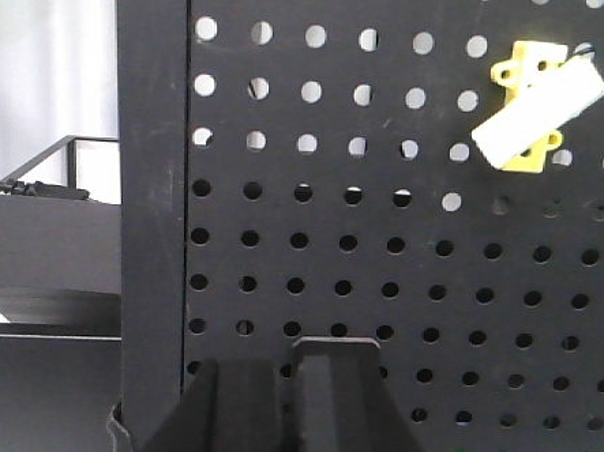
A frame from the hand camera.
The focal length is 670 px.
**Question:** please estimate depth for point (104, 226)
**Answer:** about 28 cm

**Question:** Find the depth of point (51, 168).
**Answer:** about 59 cm

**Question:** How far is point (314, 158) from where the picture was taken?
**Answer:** about 21 cm

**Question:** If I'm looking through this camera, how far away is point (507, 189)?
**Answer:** about 21 cm

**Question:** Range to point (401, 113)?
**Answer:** about 20 cm

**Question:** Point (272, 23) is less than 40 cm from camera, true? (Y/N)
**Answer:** Y

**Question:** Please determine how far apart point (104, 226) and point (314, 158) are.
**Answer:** about 11 cm

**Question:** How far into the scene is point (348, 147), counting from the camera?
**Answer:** about 21 cm

